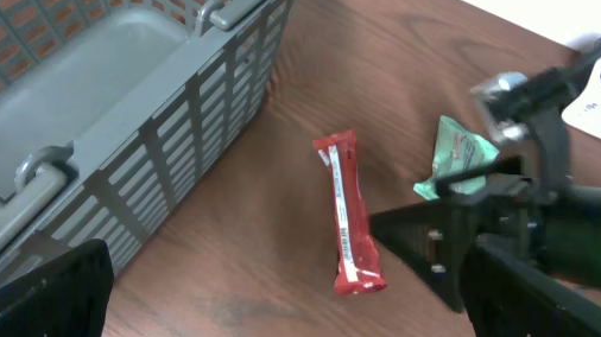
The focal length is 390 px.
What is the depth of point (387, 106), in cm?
50.6
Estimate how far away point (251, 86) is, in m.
0.340
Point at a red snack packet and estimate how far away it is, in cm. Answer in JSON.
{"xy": [358, 279], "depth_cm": 37.7}
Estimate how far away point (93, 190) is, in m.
0.192
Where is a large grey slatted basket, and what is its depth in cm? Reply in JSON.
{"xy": [94, 19], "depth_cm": 48.0}
